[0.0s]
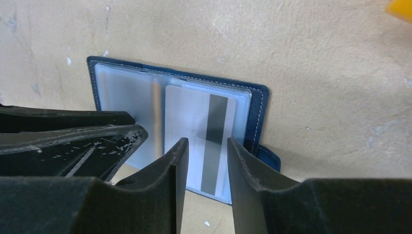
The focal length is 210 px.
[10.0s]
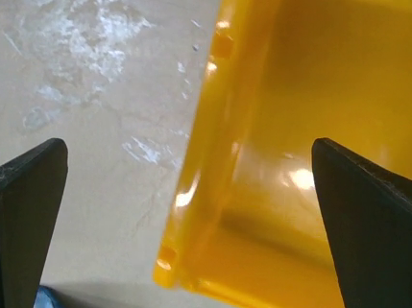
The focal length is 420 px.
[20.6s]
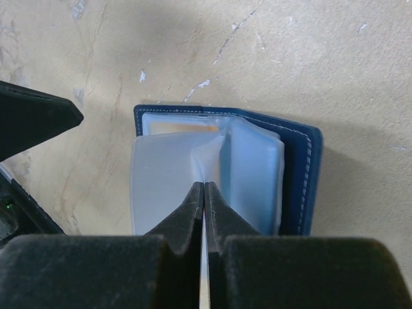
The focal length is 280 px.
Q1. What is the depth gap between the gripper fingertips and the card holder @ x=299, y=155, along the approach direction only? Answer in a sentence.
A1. Depth-wise, along the approach, the card holder @ x=299, y=155 lies in front of the fingers by 0.006 meters.

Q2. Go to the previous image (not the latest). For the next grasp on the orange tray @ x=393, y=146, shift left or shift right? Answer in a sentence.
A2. To grasp the orange tray @ x=393, y=146, the jaws have to slide right.

